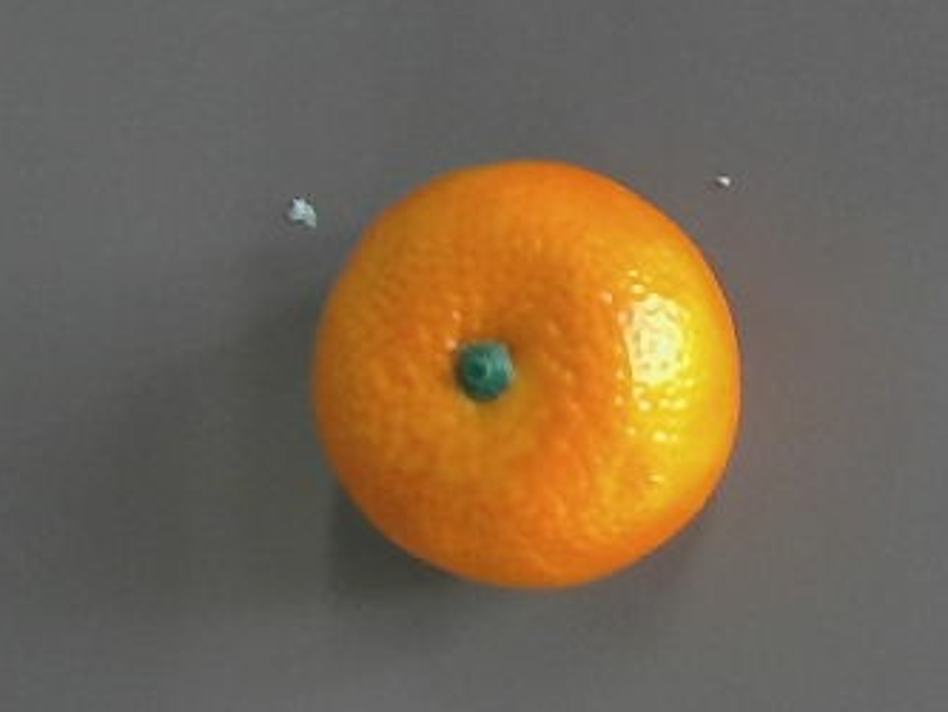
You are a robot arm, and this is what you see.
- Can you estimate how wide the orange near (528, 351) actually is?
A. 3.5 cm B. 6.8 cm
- B
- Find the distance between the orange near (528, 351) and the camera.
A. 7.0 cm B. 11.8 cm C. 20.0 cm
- C
